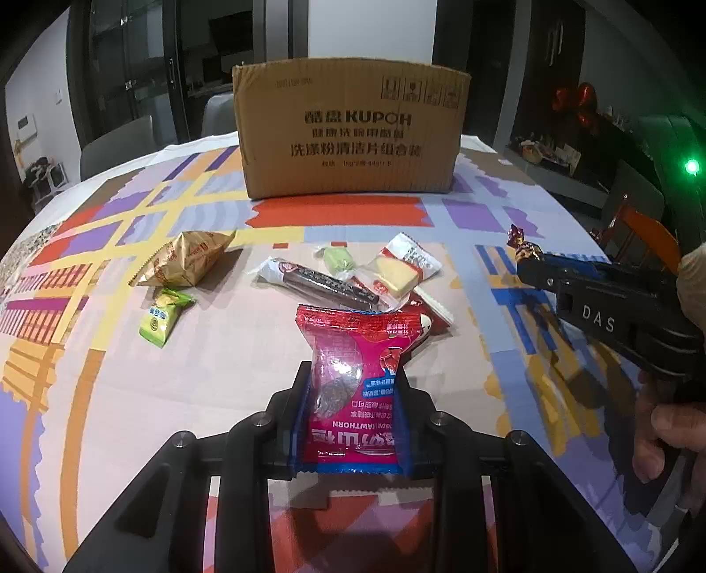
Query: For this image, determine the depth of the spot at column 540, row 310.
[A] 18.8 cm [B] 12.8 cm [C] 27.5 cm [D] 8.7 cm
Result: [A] 18.8 cm
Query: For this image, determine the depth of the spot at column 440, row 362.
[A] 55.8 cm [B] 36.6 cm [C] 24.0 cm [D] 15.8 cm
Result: [D] 15.8 cm
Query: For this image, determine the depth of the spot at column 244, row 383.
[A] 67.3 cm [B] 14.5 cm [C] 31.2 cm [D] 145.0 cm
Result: [B] 14.5 cm
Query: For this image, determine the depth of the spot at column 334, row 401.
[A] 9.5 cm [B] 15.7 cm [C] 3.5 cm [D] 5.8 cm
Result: [A] 9.5 cm
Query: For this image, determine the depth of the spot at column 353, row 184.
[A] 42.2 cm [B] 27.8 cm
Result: [B] 27.8 cm
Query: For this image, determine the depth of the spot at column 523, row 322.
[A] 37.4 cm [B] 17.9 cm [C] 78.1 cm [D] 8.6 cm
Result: [B] 17.9 cm
